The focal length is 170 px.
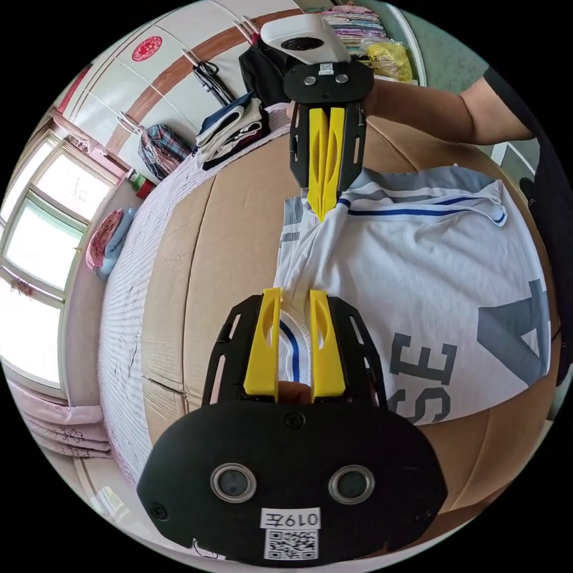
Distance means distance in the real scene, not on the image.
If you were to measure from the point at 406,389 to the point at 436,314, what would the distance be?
100mm

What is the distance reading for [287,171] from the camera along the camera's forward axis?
1.226ft

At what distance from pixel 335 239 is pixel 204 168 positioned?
886mm

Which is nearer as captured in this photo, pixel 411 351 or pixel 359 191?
pixel 411 351

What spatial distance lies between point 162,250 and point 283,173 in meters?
0.56

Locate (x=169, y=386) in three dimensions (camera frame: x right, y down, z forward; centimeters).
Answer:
(-32.4, 26.1, 34.3)

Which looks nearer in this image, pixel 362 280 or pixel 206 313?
pixel 362 280

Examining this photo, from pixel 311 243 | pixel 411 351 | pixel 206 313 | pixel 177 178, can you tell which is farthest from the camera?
pixel 177 178

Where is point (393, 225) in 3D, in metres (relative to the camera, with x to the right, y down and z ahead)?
(0.147, -0.091, 0.197)

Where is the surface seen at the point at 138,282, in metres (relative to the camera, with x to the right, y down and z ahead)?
(-0.811, -0.046, 0.686)

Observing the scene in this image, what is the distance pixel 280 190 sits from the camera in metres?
0.36

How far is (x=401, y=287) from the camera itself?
0.19 metres

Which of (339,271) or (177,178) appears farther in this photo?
(177,178)

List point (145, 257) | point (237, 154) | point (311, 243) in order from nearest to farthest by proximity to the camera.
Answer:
point (311, 243) → point (237, 154) → point (145, 257)

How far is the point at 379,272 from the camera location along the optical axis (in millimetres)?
205

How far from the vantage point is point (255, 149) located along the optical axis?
505mm

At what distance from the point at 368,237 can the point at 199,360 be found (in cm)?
39.7

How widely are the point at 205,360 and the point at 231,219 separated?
348mm

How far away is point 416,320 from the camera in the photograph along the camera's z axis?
0.568 feet

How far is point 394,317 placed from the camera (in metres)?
0.19

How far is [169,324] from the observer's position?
401 mm

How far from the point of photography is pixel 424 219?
0.576 feet

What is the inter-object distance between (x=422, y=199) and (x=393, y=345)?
0.24m
